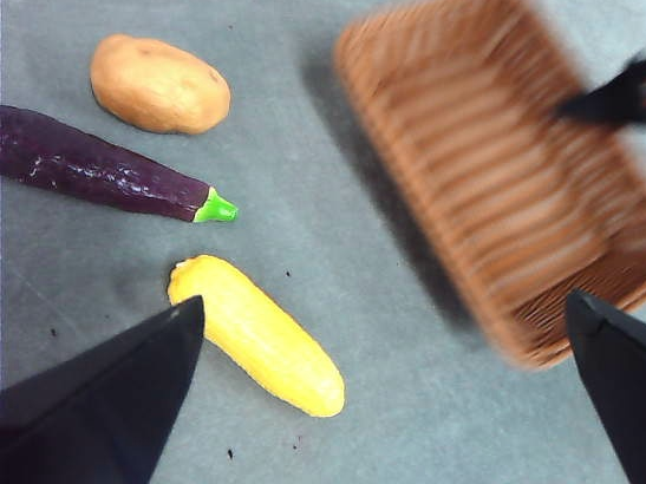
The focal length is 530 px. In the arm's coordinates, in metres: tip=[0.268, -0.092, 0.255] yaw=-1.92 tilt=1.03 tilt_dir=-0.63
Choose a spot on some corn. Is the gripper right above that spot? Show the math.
Corn: pixel (253, 332)
Going straight down, the gripper lands at: (218, 468)
Error right in the image ~ 0.002 m
Error up in the image ~ 0.067 m
Image right, in the arm's axes = (cos(yaw), sin(yaw)) = (cos(-1.92), sin(-1.92)) = (-0.342, -0.940)
Image up, in the arm's axes = (-sin(yaw), cos(yaw)) = (0.940, -0.342)
Move = error right * image right + error up * image up = 0.002 * (-0.342, -0.940) + 0.067 * (0.940, -0.342) = (0.062, -0.025) m
New position = tip + move = (0.268, -0.092) + (0.062, -0.025) = (0.330, -0.117) m
Distance to move = sqrt(0.062**2 + (-0.025)**2) = 0.067 m
Lined up (within 0.02 m)? 0.067 >= 0.02, so no
